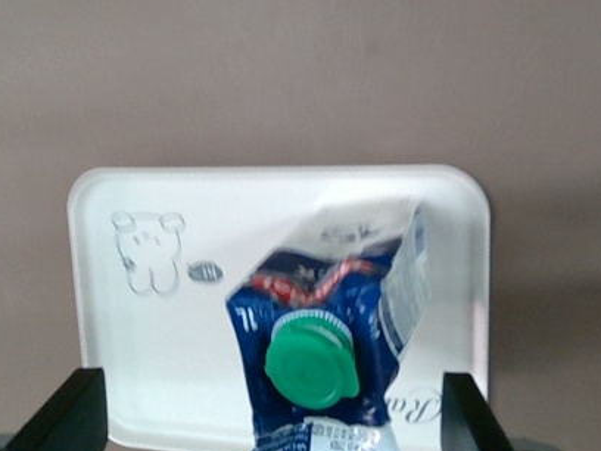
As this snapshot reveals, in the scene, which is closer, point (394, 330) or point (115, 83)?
point (394, 330)

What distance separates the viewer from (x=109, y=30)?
0.41 meters

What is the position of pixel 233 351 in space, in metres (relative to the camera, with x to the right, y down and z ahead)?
(-0.050, 0.093, 0.436)

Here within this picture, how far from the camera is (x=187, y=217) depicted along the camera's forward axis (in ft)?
1.39

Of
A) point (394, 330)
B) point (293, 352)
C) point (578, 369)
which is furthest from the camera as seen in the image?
point (578, 369)

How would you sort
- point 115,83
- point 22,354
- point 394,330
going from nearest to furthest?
point 394,330 → point 115,83 → point 22,354

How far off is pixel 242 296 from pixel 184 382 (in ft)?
0.78

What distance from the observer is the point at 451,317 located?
1.266 ft

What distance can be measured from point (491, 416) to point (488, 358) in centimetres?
28.4

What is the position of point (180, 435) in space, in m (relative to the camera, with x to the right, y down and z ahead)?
(-0.094, 0.163, 0.462)

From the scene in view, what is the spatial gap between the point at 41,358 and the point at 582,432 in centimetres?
41.6

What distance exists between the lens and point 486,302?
0.38 m

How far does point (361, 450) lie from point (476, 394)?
0.11m

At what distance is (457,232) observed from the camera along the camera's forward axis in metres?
0.37

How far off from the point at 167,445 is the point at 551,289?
0.31 m

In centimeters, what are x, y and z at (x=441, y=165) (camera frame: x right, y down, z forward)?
(9.2, -3.9, 36.9)

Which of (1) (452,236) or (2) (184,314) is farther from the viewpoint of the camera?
(2) (184,314)

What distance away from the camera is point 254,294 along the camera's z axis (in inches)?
9.57

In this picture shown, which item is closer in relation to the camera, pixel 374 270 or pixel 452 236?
pixel 374 270

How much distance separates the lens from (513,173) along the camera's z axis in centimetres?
36.2

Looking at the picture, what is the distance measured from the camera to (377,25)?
1.192 ft

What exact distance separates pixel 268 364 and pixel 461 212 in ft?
0.63

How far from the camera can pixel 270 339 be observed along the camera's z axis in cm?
23.2
